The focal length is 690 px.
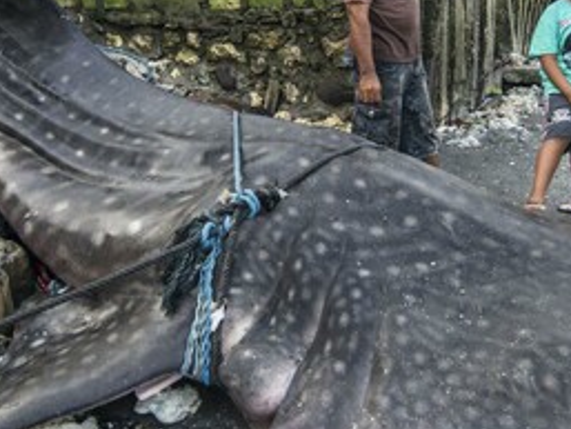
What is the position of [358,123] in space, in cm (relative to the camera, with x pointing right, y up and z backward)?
(46, 58, -426)

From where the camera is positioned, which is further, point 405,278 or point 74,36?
point 74,36

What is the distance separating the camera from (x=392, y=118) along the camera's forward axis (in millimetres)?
4227

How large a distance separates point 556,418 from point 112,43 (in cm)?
515

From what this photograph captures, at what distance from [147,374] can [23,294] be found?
1124 mm

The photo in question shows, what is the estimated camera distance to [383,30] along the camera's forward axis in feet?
13.2

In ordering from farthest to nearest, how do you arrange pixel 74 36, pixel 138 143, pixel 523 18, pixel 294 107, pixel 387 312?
1. pixel 523 18
2. pixel 294 107
3. pixel 74 36
4. pixel 138 143
5. pixel 387 312

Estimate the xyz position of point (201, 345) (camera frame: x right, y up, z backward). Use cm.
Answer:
(-28, -42, -234)

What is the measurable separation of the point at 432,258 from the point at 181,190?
1111 millimetres

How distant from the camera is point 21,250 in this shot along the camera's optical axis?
10.3ft

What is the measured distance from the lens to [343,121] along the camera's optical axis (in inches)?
199

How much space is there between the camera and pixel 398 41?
4.06 metres

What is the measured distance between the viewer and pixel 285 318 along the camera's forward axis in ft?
7.64

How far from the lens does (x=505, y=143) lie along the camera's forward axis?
5.46 meters

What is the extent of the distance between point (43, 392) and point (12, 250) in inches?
41.3

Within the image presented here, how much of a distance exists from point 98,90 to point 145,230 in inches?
45.5

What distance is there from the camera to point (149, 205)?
9.43 ft

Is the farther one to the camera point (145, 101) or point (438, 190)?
point (145, 101)

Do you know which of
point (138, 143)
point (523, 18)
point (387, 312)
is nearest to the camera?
point (387, 312)

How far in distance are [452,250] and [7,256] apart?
1950 millimetres

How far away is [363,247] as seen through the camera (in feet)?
7.65

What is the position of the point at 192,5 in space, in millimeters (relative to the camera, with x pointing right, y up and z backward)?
(-762, 1708, -5446)

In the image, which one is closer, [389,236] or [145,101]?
[389,236]
